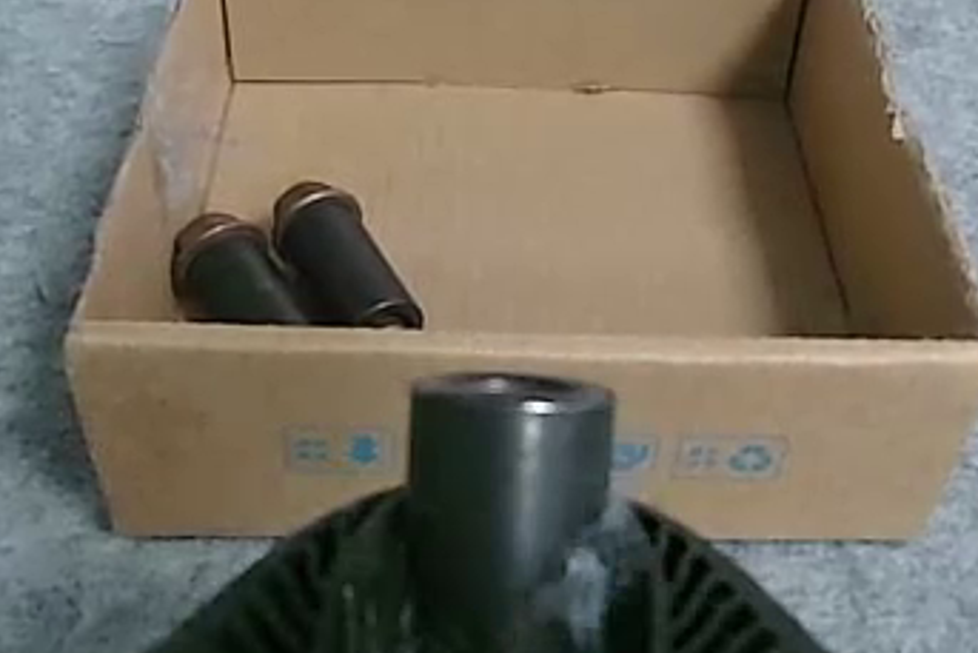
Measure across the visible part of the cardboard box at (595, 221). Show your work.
Real size ≈ 15.3 cm
Endpoints: (105, 217), (949, 225)
Apparent size = √((949 - 105)² + (225 - 217)²) = 844 px
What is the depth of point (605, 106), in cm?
33.9
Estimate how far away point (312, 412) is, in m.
0.209
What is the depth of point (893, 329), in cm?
26.1
